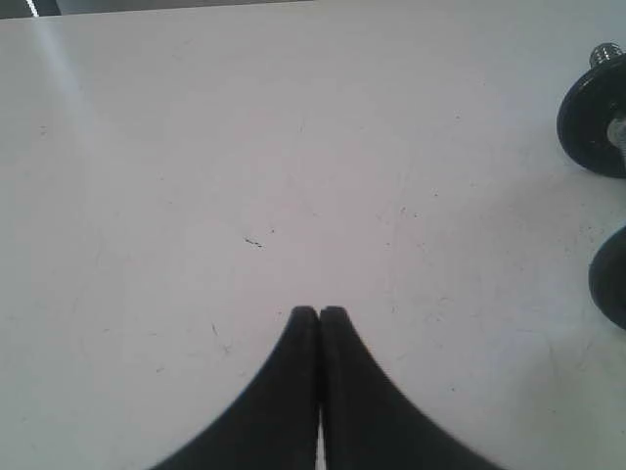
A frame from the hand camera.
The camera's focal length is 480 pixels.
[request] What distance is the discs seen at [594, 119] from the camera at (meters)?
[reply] Depth: 0.33 meters.
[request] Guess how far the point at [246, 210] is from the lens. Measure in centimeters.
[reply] I'd say 34 centimeters.
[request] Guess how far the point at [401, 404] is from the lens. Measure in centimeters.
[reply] I'd estimate 8 centimeters.
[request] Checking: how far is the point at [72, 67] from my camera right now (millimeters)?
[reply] It's roughly 538 millimeters from the lens.
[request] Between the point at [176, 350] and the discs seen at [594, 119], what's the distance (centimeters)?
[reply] Around 31 centimeters.
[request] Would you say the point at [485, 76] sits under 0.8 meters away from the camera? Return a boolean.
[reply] True
